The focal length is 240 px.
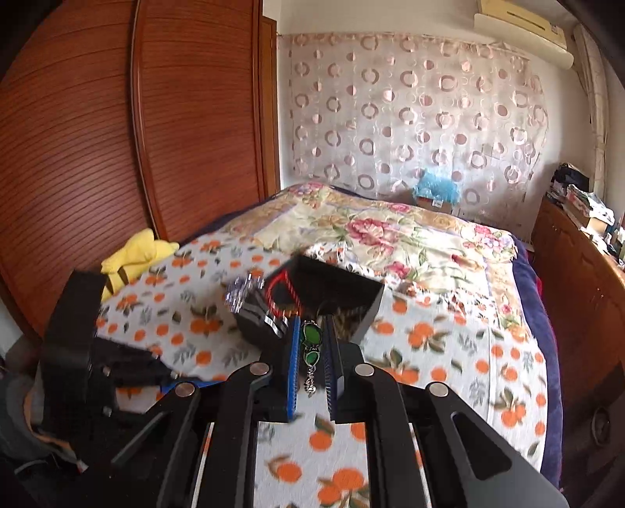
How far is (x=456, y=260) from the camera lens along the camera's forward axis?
2.915ft

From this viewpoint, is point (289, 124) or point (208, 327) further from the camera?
point (289, 124)

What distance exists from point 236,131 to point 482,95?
5.826ft

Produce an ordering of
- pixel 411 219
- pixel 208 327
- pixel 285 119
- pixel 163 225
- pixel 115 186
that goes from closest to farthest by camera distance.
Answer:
pixel 208 327 < pixel 115 186 < pixel 163 225 < pixel 411 219 < pixel 285 119

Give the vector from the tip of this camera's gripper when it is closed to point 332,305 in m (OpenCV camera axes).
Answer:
(0.026, 0.018, 0.181)

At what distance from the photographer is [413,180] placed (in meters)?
1.810

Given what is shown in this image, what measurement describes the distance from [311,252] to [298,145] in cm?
164.5

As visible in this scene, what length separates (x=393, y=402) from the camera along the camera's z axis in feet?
0.199

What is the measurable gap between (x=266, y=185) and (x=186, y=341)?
4.179 feet

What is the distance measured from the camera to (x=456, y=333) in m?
0.270

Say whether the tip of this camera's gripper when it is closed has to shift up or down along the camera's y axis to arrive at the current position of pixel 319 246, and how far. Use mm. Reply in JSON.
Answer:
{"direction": "up", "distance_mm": 100}

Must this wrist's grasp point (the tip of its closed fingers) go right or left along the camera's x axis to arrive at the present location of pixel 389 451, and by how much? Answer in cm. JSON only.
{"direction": "right", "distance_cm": 1.8}

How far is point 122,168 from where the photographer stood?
0.632 m

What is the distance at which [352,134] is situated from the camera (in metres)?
1.824

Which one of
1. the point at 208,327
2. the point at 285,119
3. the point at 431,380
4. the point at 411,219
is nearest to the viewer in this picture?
the point at 431,380

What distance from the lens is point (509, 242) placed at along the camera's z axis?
965 mm

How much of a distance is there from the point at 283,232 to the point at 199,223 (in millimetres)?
409

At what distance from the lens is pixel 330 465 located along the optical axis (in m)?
0.158

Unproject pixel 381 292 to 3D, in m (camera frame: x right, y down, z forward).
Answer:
(0.080, 0.034, 0.267)

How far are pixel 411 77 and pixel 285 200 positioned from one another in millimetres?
1426

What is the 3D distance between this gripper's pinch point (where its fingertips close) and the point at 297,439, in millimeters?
139

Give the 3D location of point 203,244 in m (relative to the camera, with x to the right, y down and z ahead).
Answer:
(-0.224, -0.039, 0.464)

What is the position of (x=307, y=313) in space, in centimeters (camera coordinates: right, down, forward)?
(-0.5, 6.3, 30.4)

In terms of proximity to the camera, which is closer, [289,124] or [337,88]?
[337,88]

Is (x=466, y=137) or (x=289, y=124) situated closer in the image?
(x=466, y=137)

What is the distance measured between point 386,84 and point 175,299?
201.8 cm

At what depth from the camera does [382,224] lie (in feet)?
3.792
